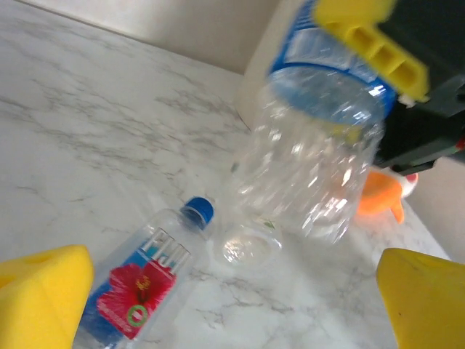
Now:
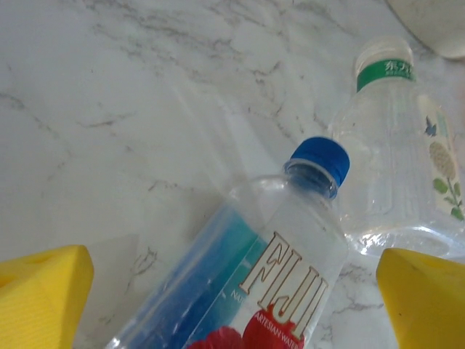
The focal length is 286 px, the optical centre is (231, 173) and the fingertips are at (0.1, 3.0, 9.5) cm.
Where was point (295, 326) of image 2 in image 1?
[170, 269]
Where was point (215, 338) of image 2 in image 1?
[128, 267]
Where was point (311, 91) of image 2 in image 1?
[203, 182]
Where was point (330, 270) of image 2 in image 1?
[190, 247]
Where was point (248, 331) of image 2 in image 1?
[145, 267]
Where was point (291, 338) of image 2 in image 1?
[168, 274]
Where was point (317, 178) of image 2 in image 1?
[194, 216]
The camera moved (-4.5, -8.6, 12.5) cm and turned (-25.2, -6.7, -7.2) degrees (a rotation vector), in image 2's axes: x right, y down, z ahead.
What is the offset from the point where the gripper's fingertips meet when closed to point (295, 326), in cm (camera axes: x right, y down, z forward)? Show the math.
In image 1: (170, 269)
Lens distortion: small
Without the rotation = (170, 269) rotated by (25.2, 6.7, 7.2) degrees = (203, 134)
Disparity in y = 134 - 326 = -192 px
Pixels from centre = 134 - 173 = -39 px
Depth = (focal length * move down - pixels from centre * move ahead) / disparity = (286 * (-8.6) - (-39) * 12.5) / (-192) = (-2459.6 - (-487.5)) / (-192) = -1972.1 / (-192) = 10.3 cm
Right of the camera = (x - centre x) * depth / focal length = (295 - 231) * 10.3 / 286 = 2.3 cm
Down from the camera = (y - centre y) * depth / focal length = (326 - 173) * 10.3 / 286 = 5.5 cm
From the fingertips = (right, down, depth) - fingertips = (2.3, 5.5, 10.3) - (0.1, 3.0, 9.5) = (2.2, 2.5, 0.8) cm
Between the fingers? no
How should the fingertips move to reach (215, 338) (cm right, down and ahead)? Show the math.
In image 1: (128, 267)
Lens distortion: small
Without the rotation = (128, 267) rotated by (25.2, 6.7, 7.2) degrees = (165, 126)
Disparity in y = 126 - 338 = -212 px
Pixels from centre = 126 - 173 = -47 px
Depth = (focal length * move down - pixels from centre * move ahead) / disparity = (286 * (-8.6) - (-47) * 12.5) / (-212) = (-2459.6 - (-587.5)) / (-212) = -1872.1 / (-212) = 8.8 cm
Right of the camera = (x - centre x) * depth / focal length = (215 - 231) * 8.8 / 286 = -0.5 cm
Down from the camera = (y - centre y) * depth / focal length = (338 - 173) * 8.8 / 286 = 5.1 cm
From the fingertips = (right, down, depth) - fingertips = (-0.5, 5.1, 8.8) - (0.1, 3.0, 9.5) = (-0.6, 2.1, -0.7) cm
Between the fingers? maybe
